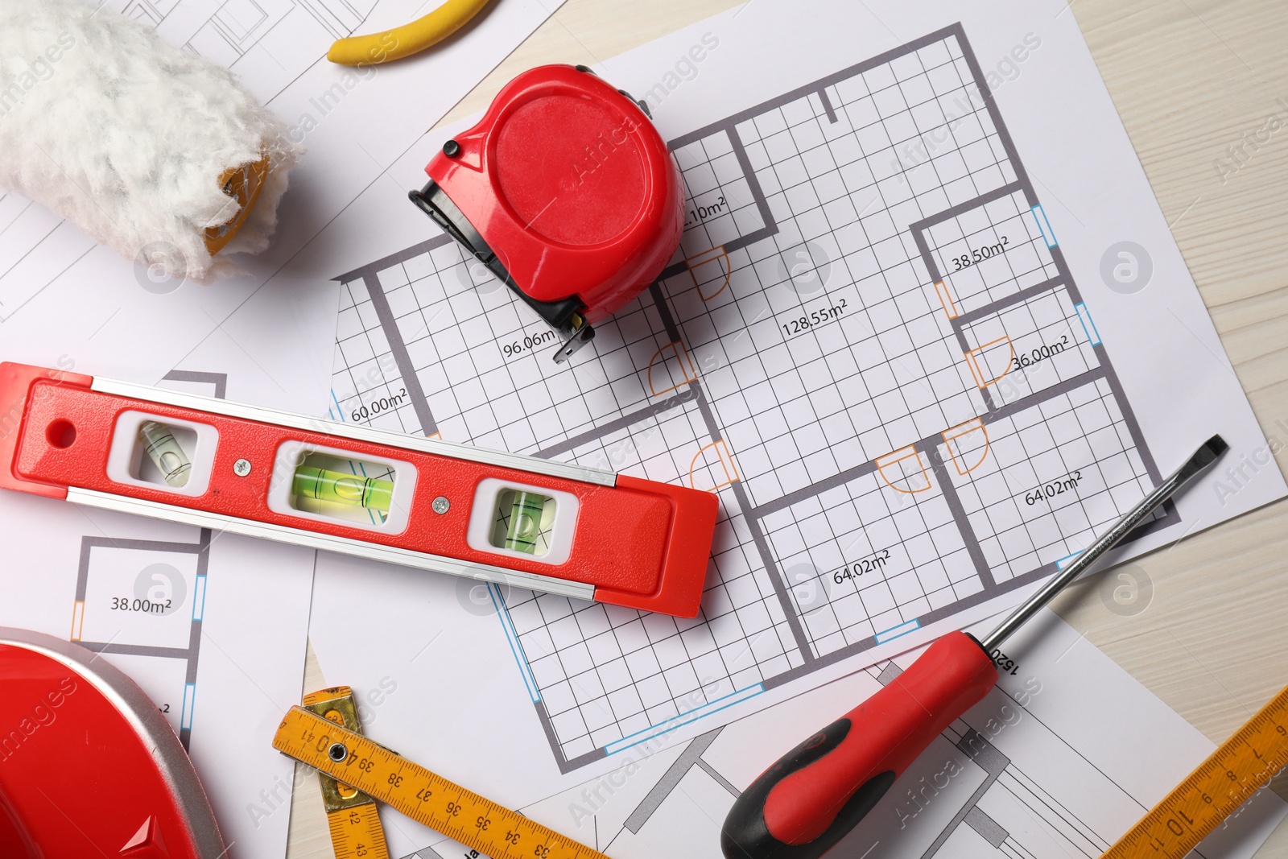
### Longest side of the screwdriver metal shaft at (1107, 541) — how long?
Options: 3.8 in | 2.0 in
3.8 in

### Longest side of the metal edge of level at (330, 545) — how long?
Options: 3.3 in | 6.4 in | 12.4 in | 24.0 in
6.4 in

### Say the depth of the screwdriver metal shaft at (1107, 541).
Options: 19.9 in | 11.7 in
11.7 in

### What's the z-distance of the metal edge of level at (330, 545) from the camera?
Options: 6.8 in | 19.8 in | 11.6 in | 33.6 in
11.6 in

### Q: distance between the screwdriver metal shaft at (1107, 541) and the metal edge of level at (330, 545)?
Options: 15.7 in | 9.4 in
9.4 in

